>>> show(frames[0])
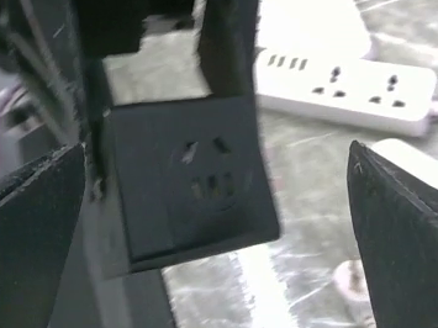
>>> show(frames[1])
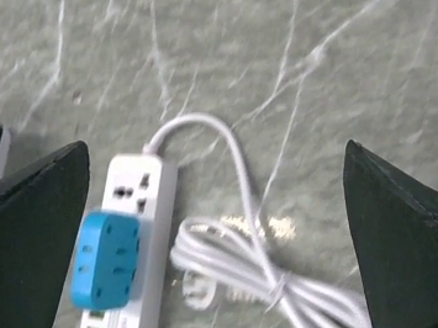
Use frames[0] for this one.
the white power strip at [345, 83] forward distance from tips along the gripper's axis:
195 mm
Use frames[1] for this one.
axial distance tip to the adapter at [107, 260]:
40 mm
